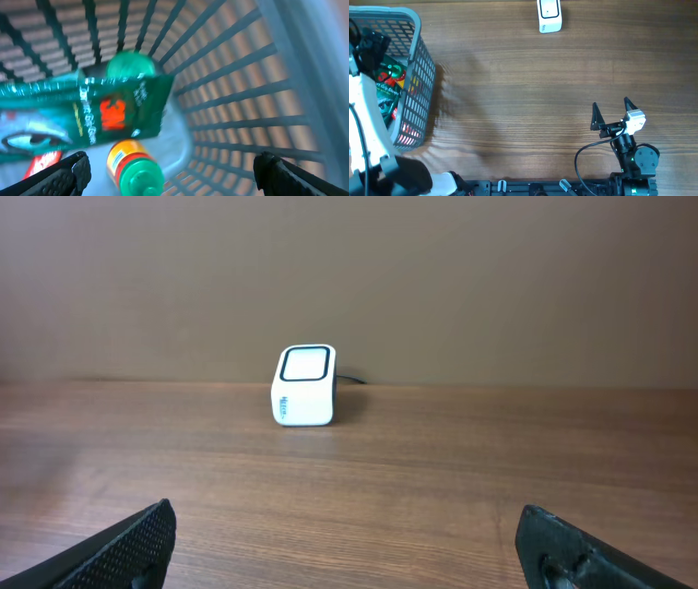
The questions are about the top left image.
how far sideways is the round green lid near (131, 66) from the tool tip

Left: 0.059 m

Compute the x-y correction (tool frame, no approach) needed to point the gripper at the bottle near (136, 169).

Left: 0.034 m, down: 0.054 m

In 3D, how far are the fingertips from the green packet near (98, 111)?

0.157 m

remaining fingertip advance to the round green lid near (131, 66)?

0.165 m

